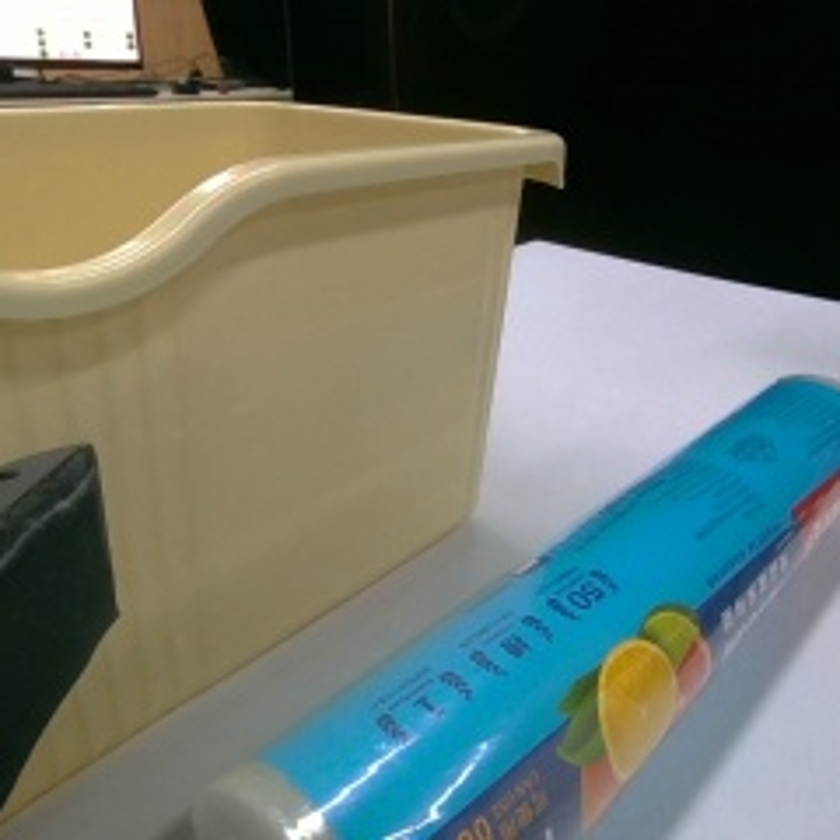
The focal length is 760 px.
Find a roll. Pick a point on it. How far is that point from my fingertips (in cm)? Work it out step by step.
Where the fingertips would meet: pixel (467, 470), depth ≈ 11.4 cm
Roll: pixel (568, 656), depth ≈ 18.0 cm
Ahead = object depth - fingertip depth = 18.0 - 11.4 = 6.6 cm
Right of the fingertips ≈ 3.0 cm
Down from the fingertips ≈ 4.8 cm
Distance = sqrt(ahead^2 + right^2 + down^2) = sqrt(6.6^2 + 3.0^2 + 4.8^2) = 8.7 cm
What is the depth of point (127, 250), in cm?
15.3
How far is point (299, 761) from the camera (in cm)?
15.3
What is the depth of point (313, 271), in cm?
19.8
